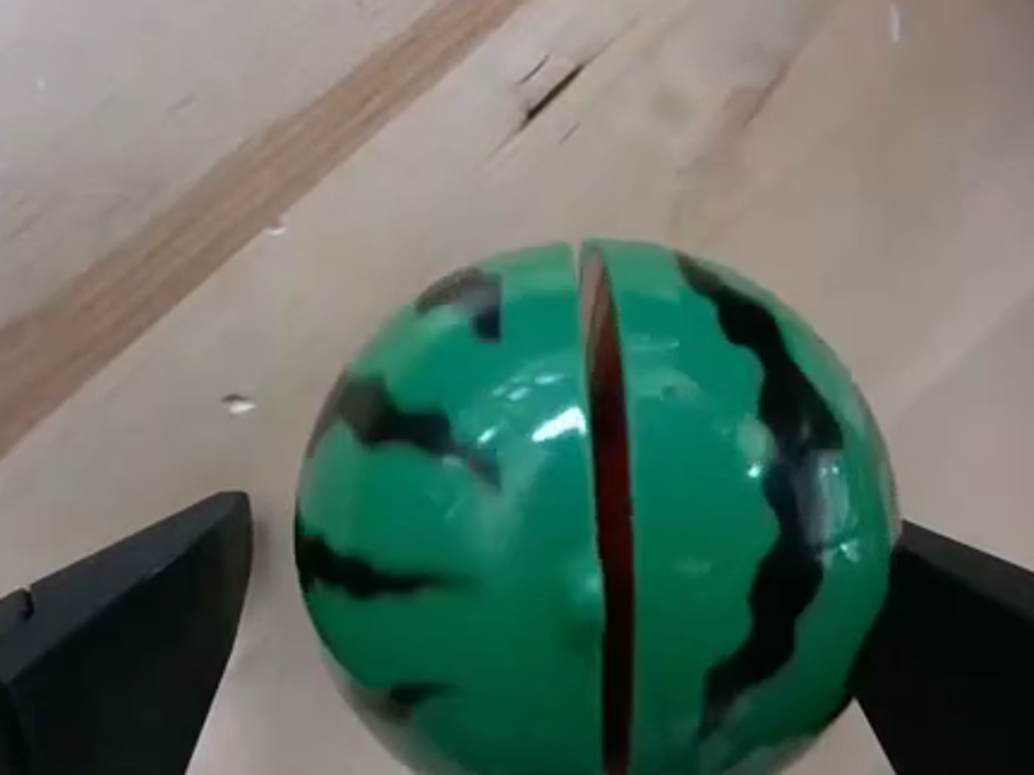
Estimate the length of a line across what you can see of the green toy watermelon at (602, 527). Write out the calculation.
Physical size ≈ 6.2 cm
Opposite edges: (297, 568), (892, 490)
Size in the image = √((892 - 297)² + (568 - 490)²) = 600 px
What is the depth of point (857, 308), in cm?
12.6
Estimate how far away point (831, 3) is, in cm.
12.0
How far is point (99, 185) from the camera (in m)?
0.10
